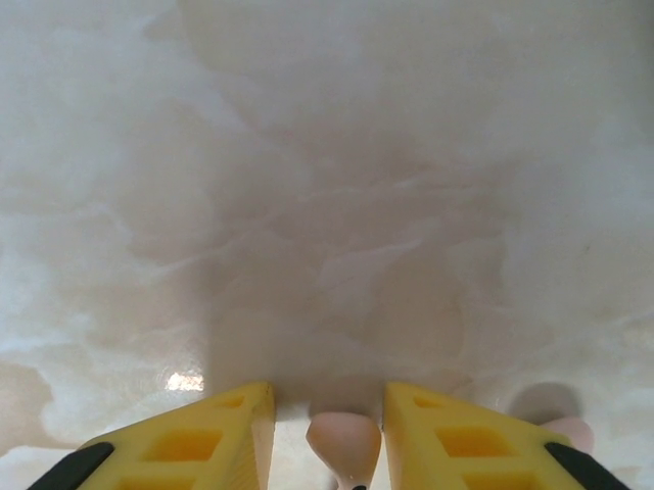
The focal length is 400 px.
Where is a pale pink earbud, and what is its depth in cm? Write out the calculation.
Location: (345, 439)
Opposite edges: (315, 451), (379, 451)
Apparent span = 379 - 315 = 64 px
True span: about 1.4 cm
Depth = focal length * true span / apparent span = 400 * 1.4 / 64 = 8.8 cm
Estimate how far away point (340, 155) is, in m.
0.078
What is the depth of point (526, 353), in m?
0.089
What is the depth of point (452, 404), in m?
0.077
